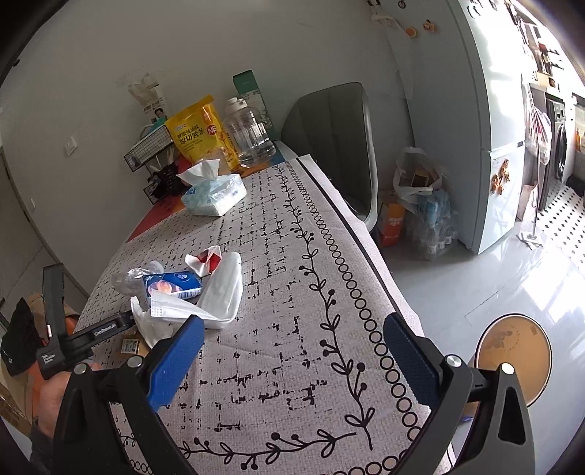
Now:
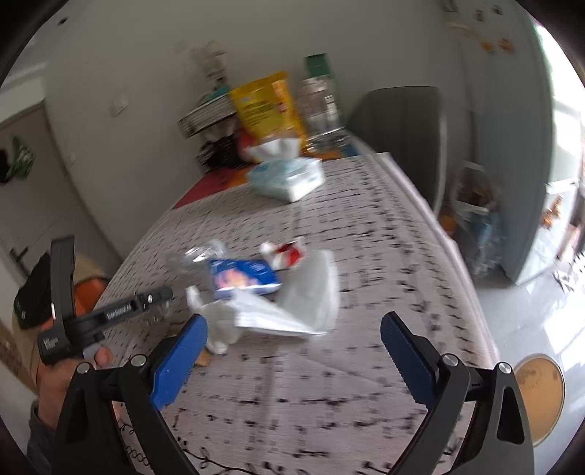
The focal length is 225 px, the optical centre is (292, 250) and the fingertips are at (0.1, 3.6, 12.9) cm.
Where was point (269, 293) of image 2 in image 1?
[194, 297]
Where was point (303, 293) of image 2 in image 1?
[216, 291]
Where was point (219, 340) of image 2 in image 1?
[155, 338]
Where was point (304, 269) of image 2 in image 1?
[218, 271]
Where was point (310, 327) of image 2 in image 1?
[219, 318]
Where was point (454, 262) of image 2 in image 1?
[358, 241]
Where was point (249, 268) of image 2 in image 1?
[176, 278]
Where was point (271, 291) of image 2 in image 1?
[196, 294]
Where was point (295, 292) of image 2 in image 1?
[210, 291]
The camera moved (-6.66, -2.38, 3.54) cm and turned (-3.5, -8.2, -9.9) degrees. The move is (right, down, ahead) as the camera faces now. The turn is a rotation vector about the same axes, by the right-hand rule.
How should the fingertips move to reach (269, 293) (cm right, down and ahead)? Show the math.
In image 1: (194, 297)
Lens distortion: too large to triangulate
Depth by eye ≈ 24.9 cm
Right of the camera = (x - centre x) · depth / focal length = (269 - 292) · 24.9 / 225 = -2.5 cm
Down from the camera = (y - centre y) · depth / focal length = (293 - 250) · 24.9 / 225 = 4.8 cm
From the fingertips = (right, down, depth) - fingertips = (-2.5, 4.8, 24.9) - (0.1, 3.6, 12.9) = (-2.6, 1.2, 12.0) cm
Would the fingertips close on that exact spot? no
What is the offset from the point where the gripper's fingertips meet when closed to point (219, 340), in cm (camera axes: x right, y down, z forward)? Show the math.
In image 1: (155, 338)
Lens distortion: too large to triangulate
Depth by eye ≈ 19.6 cm
Right of the camera ≈ -7.0 cm
Down from the camera ≈ 8.6 cm
From the fingertips = (right, down, depth) - fingertips = (-7.0, 8.6, 19.6) - (0.1, 3.6, 12.9) = (-7.1, 5.0, 6.7) cm
Would the fingertips close on that exact spot? no
